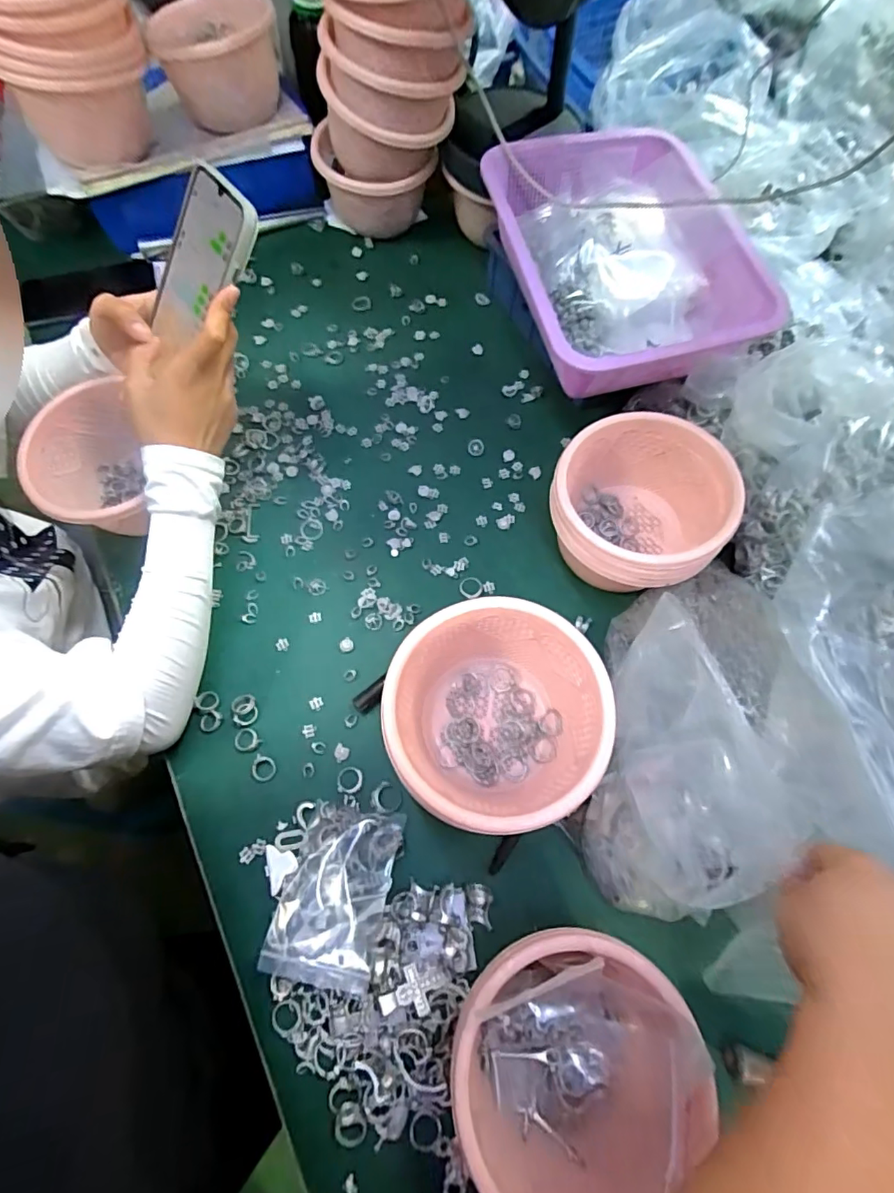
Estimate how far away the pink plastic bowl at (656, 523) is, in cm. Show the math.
Endpoints: (548, 502), (744, 502)
True span ≈ 18.2 cm
Span in pixels = 744 - 548 = 196 px
Focal length ≈ 540 px
Distance from the camera = focal length · true span / span in pixels = 540 · 18.2 / 196 = 50.1 cm
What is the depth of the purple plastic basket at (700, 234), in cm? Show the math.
Endpoints: (575, 133), (677, 377)
True span ≈ 26.9 cm
Span in pixels = √((677 - 575)² + (377 - 133)²) = 264 px
Distance from the camera = focal length · true span / span in pixels = 540 · 26.9 / 264 = 55.0 cm
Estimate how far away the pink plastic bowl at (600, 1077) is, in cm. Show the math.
Endpoints: (450, 1070), (714, 1070)
True span ≈ 17.1 cm
Span in pixels = 714 - 450 = 264 px
Distance from the camera = focal length · true span / span in pixels = 540 · 17.1 / 264 = 35.0 cm
